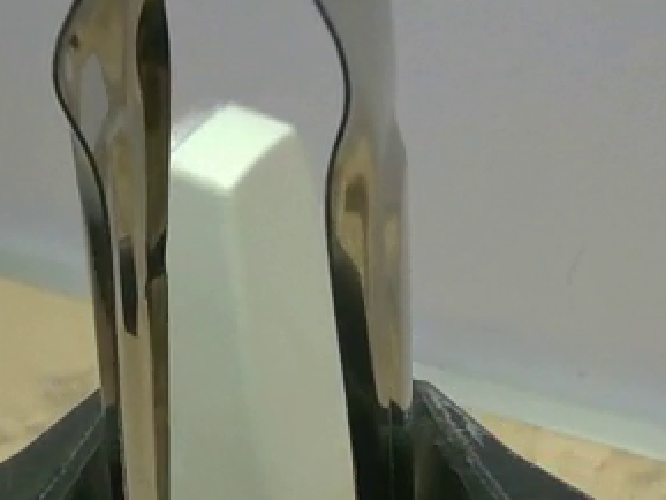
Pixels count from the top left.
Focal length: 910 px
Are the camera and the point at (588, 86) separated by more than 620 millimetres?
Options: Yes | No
No
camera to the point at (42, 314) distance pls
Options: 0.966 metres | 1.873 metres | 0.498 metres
0.498 metres
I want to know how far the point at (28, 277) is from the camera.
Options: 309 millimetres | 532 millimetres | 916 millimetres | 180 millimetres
532 millimetres
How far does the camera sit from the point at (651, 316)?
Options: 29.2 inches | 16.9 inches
16.9 inches
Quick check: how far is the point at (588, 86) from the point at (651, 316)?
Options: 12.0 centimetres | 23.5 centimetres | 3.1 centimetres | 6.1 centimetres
12.0 centimetres
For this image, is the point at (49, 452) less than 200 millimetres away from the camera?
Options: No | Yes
Yes
